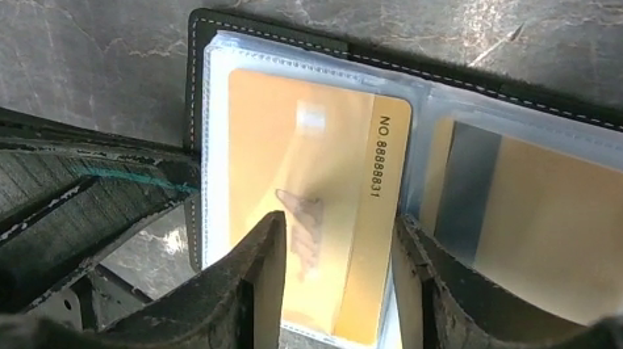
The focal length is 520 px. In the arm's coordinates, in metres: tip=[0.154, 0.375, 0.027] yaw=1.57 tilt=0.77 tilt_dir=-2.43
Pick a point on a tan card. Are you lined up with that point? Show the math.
Tan card: at (316, 148)
Where the gripper would land if lowered straight down: (347, 218)
Error right in the image ≈ -0.010 m
Error up in the image ≈ 0.020 m
Image right, in the arm's axes = (cos(yaw), sin(yaw)) = (cos(1.57), sin(1.57)) = (0.001, 1.000)
Image up, in the arm's axes = (-sin(yaw), cos(yaw)) = (-1.000, 0.001)
Move = error right * image right + error up * image up = -0.010 * (0.001, 1.000) + 0.020 * (-1.000, 0.001) = (-0.020, -0.010) m
New position = tip + move = (0.154, 0.375) + (-0.020, -0.010) = (0.134, 0.365) m
Distance to move = sqrt((-0.020)^2 + (-0.010)^2) = 0.022 m
Lined up (within 0.02 m)? 0.022 >= 0.02, so no
